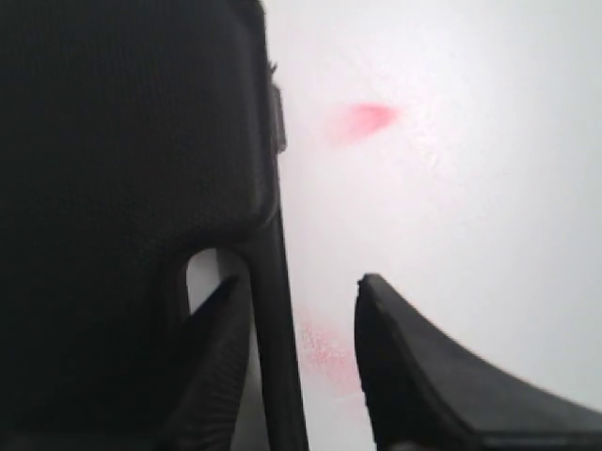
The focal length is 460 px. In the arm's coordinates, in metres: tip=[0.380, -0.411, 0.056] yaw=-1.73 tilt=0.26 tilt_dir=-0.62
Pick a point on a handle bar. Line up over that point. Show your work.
Handle bar: at (280, 338)
Going straight down, the gripper lands at: (291, 284)
Error right in the image: about -0.004 m
Error up in the image: about -0.018 m
Image right, in the arm's axes = (cos(yaw), sin(yaw)) = (cos(-1.73), sin(-1.73)) = (-0.159, -0.987)
Image up, in the arm's axes = (-sin(yaw), cos(yaw)) = (0.987, -0.159)
Move = error right * image right + error up * image up = -0.004 * (-0.159, -0.987) + (-0.018) * (0.987, -0.159) = (-0.017, 0.007) m
New position = tip + move = (0.380, -0.411) + (-0.017, 0.007) = (0.363, -0.404) m
Length of the move = sqrt((-0.017)^2 + 0.007^2) = 0.018 m
Lined up already (within 0.02 m)? 0.018 < 0.02, so yes
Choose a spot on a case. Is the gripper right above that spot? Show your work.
Case: at (122, 168)
Going straight down, the gripper lands at: (291, 284)
Error right in the image: about -0.050 m
Error up in the image: about 0.040 m
Image right, in the arm's axes = (cos(yaw), sin(yaw)) = (cos(-1.73), sin(-1.73)) = (-0.159, -0.987)
Image up, in the arm's axes = (-sin(yaw), cos(yaw)) = (0.987, -0.159)
Move = error right * image right + error up * image up = -0.050 * (-0.159, -0.987) + 0.040 * (0.987, -0.159) = (0.047, 0.043) m
New position = tip + move = (0.380, -0.411) + (0.047, 0.043) = (0.427, -0.368) m
Length of the move = sqrt(0.047^2 + 0.043^2) = 0.064 m
Lined up (within 0.02 m)? 0.064 >= 0.02, so no
